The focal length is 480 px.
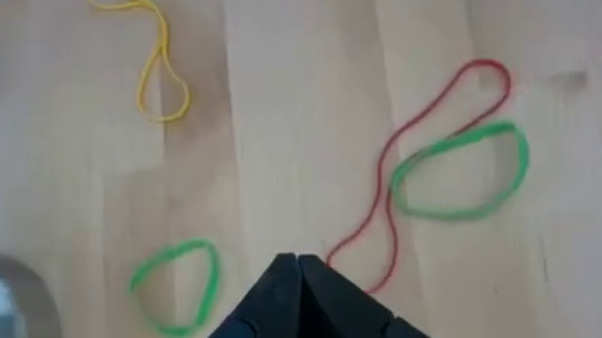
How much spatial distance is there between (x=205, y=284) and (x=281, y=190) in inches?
2.76

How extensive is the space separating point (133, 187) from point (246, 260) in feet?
0.294

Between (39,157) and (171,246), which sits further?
(39,157)

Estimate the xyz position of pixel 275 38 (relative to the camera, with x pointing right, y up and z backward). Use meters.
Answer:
(-0.016, 0.078, -0.293)

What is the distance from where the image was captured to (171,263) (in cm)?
27.6

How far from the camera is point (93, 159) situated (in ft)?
0.996

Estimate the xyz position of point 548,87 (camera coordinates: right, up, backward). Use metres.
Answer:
(0.121, 0.040, -0.252)

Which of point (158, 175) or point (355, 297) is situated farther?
point (158, 175)

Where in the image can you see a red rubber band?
[386, 150]

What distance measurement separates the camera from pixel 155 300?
27.3 cm

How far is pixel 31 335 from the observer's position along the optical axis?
0.261 metres

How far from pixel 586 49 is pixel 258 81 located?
0.169 m

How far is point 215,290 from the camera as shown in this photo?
0.266 metres

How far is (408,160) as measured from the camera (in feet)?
0.849

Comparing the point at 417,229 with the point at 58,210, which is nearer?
the point at 417,229

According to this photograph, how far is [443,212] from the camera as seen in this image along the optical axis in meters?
0.249

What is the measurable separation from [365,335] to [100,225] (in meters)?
0.263

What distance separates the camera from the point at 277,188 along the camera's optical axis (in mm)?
271
